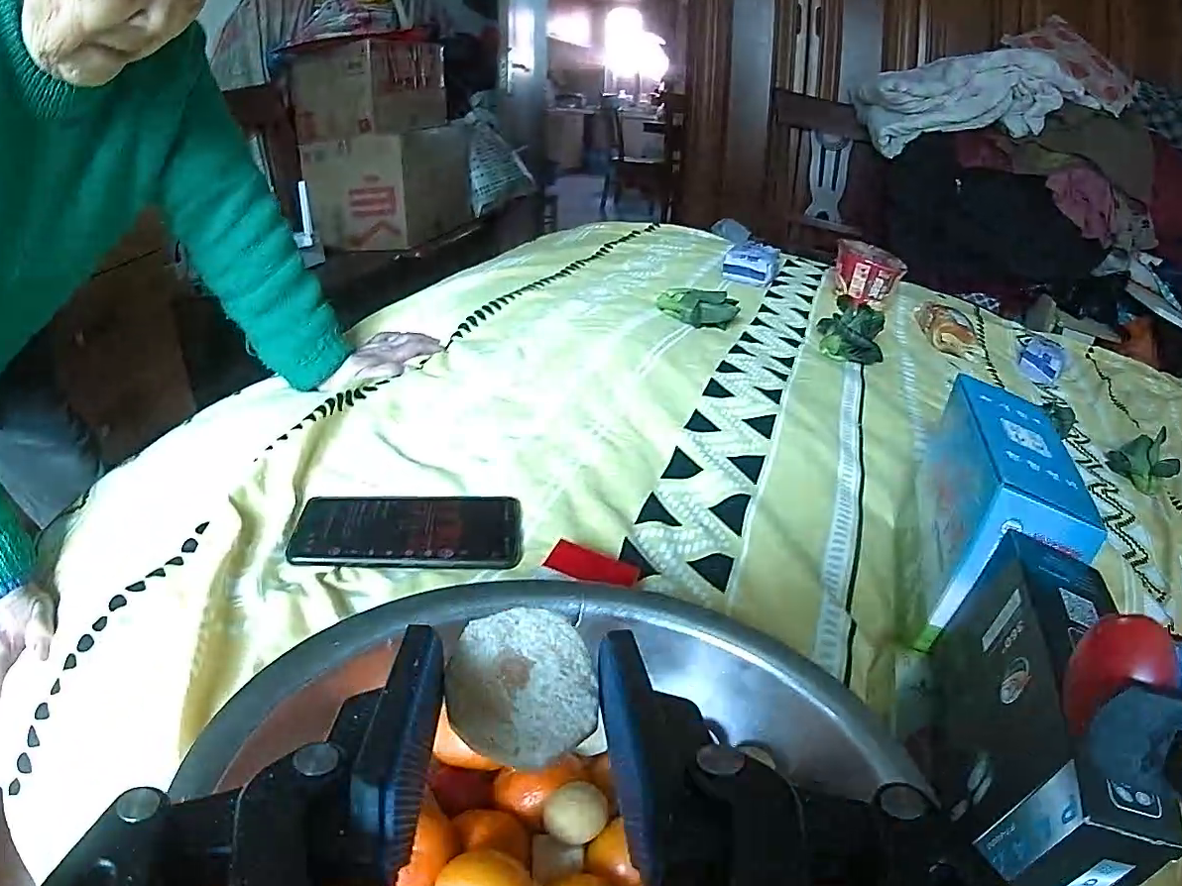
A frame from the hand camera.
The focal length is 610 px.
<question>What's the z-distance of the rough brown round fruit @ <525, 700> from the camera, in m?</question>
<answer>0.113 meters</answer>
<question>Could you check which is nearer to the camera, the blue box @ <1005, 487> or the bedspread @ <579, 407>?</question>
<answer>the blue box</answer>
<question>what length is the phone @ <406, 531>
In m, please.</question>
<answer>0.167 meters</answer>
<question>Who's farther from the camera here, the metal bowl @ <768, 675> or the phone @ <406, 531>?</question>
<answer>the phone</answer>
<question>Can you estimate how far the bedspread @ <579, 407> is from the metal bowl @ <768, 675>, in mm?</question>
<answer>366 millimeters</answer>
